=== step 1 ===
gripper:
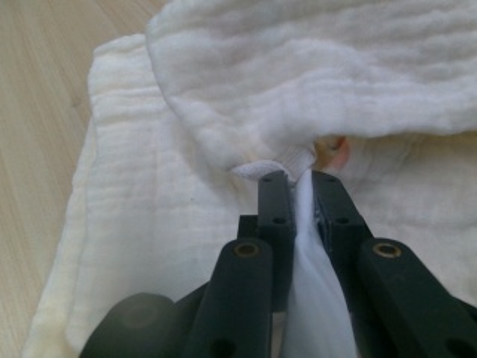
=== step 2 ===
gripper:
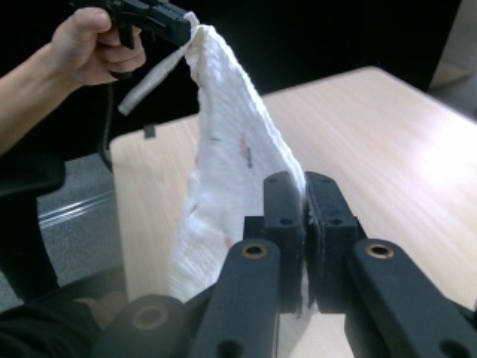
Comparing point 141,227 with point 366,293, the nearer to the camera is point 366,293.
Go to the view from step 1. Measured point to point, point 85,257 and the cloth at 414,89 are 0.13 m apart.
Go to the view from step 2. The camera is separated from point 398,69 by 1.26 m.
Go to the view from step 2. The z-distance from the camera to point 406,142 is 0.51 m.
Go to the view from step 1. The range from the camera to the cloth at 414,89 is 0.11 m.
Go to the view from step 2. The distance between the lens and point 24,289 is 0.59 m.
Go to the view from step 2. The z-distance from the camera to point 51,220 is 1.46 m.
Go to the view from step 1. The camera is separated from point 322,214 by 0.08 m.
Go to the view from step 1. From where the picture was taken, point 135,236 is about 0.11 m away.
